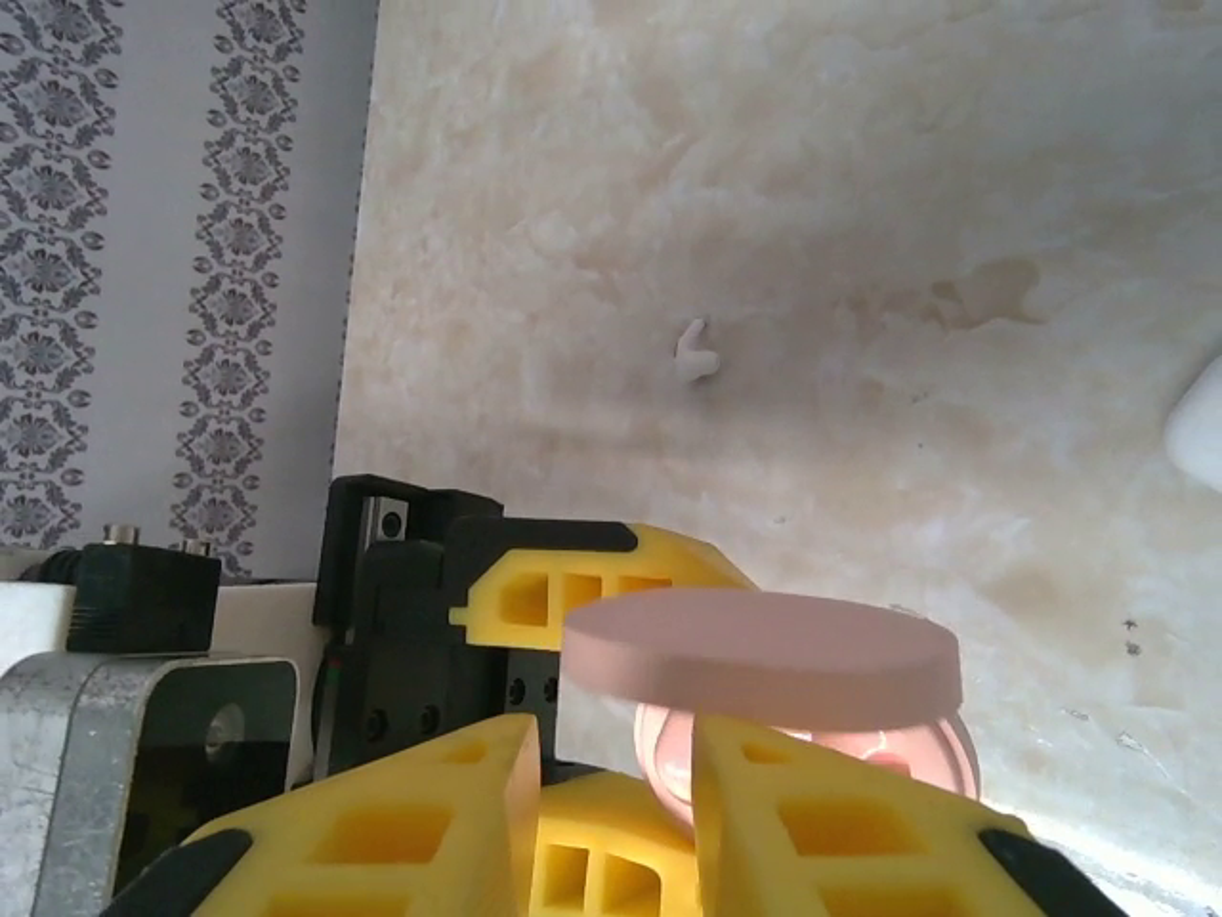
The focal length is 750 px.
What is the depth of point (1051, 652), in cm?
27.2
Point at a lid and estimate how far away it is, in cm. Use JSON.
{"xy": [766, 658], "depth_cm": 9.6}
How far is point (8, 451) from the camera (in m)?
0.54
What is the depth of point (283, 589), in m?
0.16
